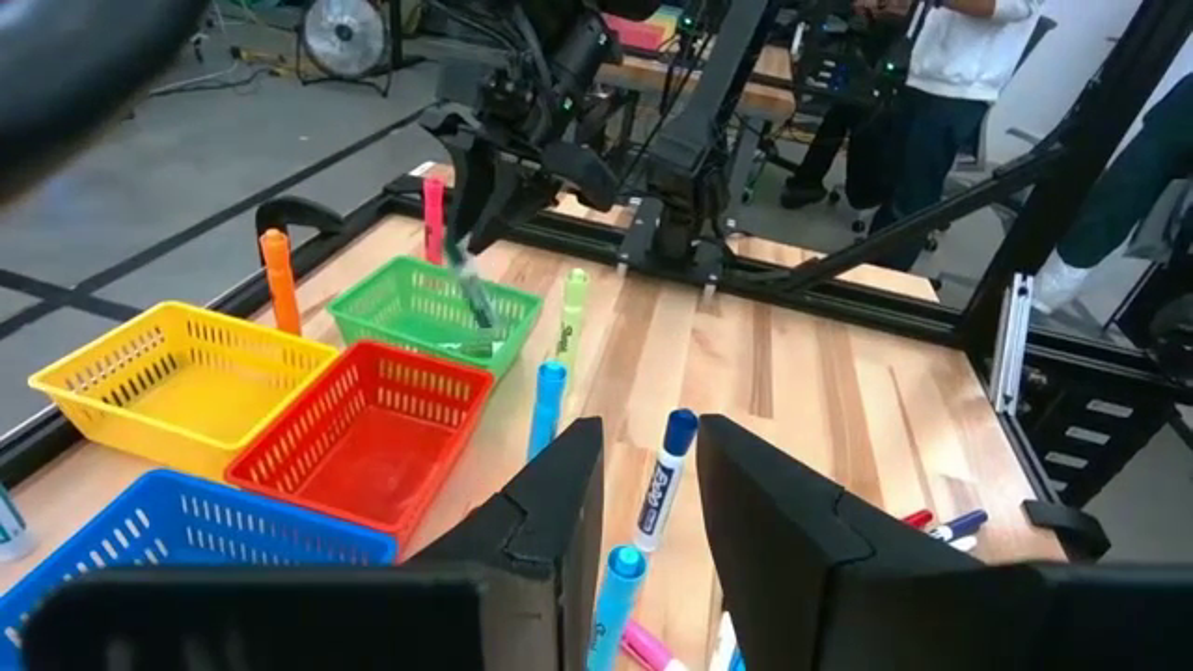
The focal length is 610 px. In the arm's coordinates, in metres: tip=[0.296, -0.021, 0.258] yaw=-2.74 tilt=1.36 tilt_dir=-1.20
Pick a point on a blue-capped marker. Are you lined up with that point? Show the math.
Blue-capped marker: pixel (552, 373)
Where the gripper would land if lowered vertically: below the picture
Gap right in the picture ≈ -0.024 m
Gap up in the picture ≈ 0.221 m
Picture right, in the arm's axes = (cos(yaw), sin(yaw)) = (cos(-2.74), sin(-2.74)) = (-0.920, -0.391)
Picture up, in the arm's axes = (-sin(yaw), cos(yaw)) = (0.391, -0.920)
Move = gap right · picture right + gap up · picture up = -0.024 · (-0.920, -0.391) + 0.221 · (0.391, -0.920) = (0.108, -0.194) m
Goal = tip + move = (0.296, -0.021) + (0.108, -0.194) = (0.404, -0.215) m
Length of the move = √(0.108² + (-0.194)²) = 0.222 m
Lined up (within 0.02 m)? 0.222 ≥ 0.02, so no
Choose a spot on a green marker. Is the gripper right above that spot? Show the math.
Green marker: pixel (578, 278)
Where the gripper would land if lowered vertically: below the picture
Gap right in the picture ≈ -0.012 m
Gap up in the picture ≈ 0.341 m
Picture right, in the arm's axes = (cos(yaw), sin(yaw)) = (cos(-2.74), sin(-2.74)) = (-0.920, -0.391)
Picture up, in the arm's axes = (-sin(yaw), cos(yaw)) = (0.391, -0.920)
Move = gap right · picture right + gap up · picture up = -0.012 · (-0.920, -0.391) + 0.341 · (0.391, -0.920) = (0.144, -0.309) m
Goal = tip + move = (0.296, -0.021) + (0.144, -0.309) = (0.440, -0.330) m
Length of the move = √(0.144² + (-0.309)²) = 0.341 m
Lined up (within 0.02 m)? 0.341 ≥ 0.02, so no
